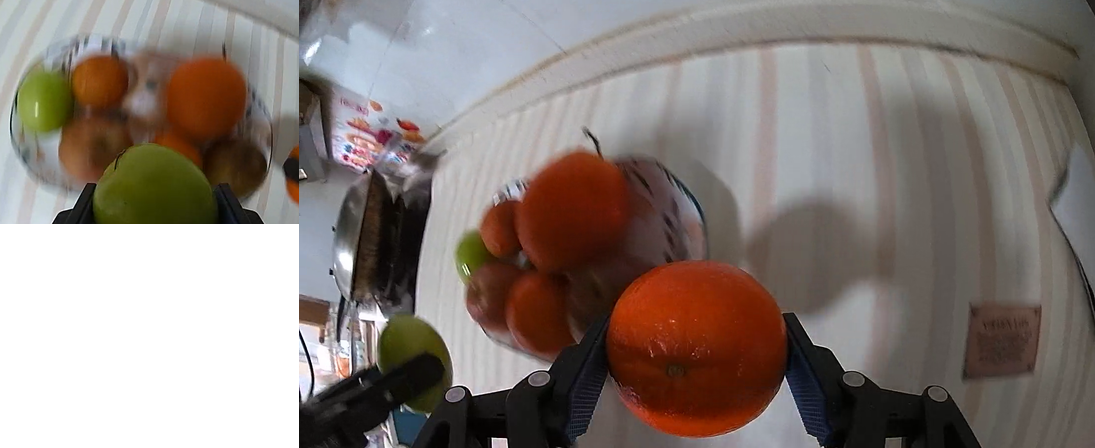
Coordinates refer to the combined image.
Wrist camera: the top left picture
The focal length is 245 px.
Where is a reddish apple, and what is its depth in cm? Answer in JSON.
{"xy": [93, 144], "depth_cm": 17.7}
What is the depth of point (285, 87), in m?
0.300
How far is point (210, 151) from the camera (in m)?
0.213
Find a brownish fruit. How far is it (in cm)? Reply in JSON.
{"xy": [237, 163], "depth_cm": 20.0}
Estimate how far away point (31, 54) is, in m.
0.248
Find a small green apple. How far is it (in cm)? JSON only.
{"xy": [43, 106], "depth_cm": 18.5}
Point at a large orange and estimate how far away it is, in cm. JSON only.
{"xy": [206, 96], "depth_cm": 19.3}
